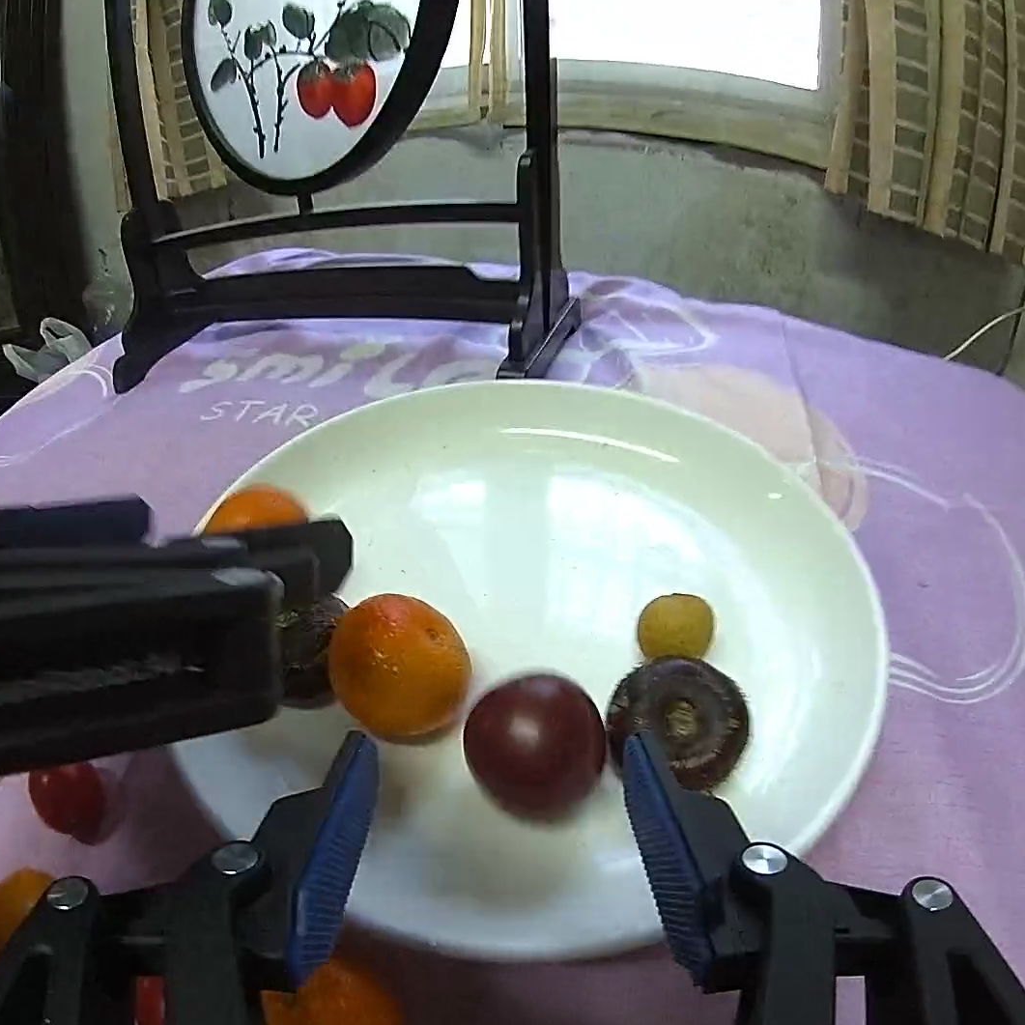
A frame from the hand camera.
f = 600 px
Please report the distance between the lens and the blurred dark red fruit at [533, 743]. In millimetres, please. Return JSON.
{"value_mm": 142}
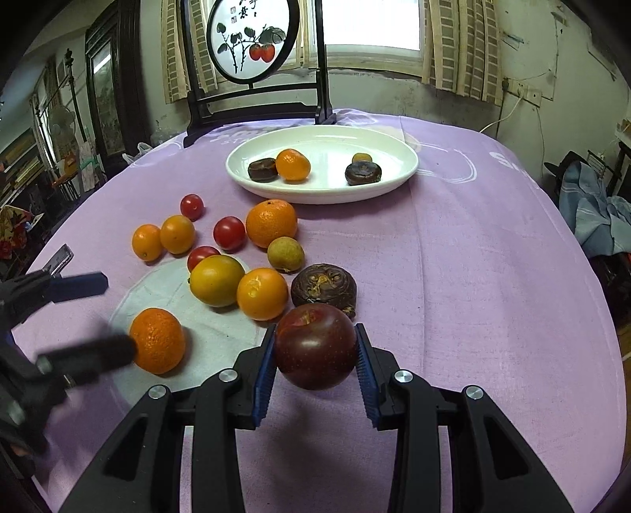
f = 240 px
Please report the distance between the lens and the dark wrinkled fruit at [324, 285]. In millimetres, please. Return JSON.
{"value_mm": 153}
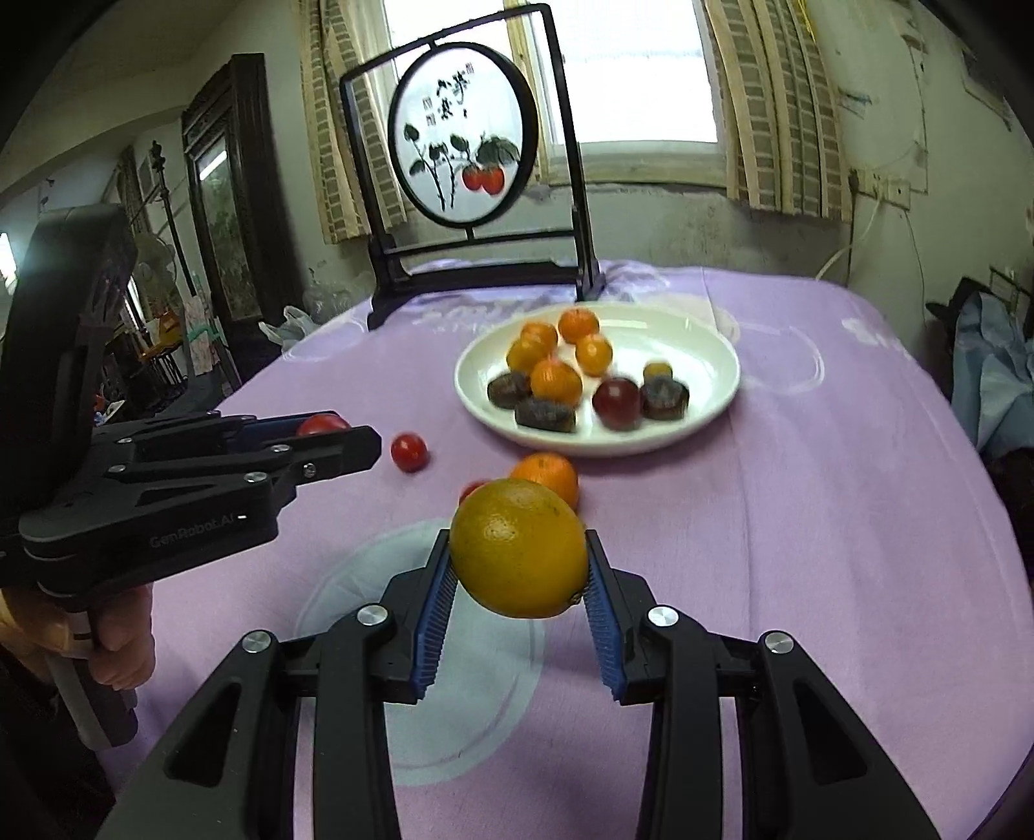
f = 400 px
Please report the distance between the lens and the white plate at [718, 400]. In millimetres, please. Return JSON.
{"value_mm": 279}
